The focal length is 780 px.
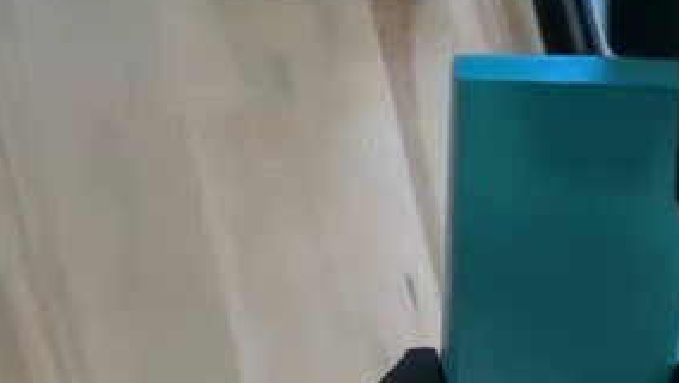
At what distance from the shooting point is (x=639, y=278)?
85 millimetres

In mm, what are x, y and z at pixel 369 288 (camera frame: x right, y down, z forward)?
(13, 39, 308)

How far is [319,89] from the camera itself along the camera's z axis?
0.318 m

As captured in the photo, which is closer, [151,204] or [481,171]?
[481,171]

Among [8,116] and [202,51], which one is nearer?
[8,116]

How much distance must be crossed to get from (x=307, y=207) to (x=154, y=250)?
0.060 m

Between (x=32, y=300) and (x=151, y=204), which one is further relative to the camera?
(x=151, y=204)

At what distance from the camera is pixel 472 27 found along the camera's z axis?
1.197 feet

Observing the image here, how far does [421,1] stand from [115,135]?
0.151m

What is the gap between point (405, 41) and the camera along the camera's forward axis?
13.55 inches

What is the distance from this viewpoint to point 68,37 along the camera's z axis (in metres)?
0.277

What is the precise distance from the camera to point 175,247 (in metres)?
0.277

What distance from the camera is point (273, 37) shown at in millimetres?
313

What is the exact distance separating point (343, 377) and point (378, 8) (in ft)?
0.514

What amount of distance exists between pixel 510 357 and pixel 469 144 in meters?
0.026

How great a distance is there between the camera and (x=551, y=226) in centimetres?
8.4

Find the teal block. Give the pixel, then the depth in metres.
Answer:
[567,245], 0.085 metres

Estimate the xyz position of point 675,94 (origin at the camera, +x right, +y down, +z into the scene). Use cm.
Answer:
(3.6, -1.0, 7.9)
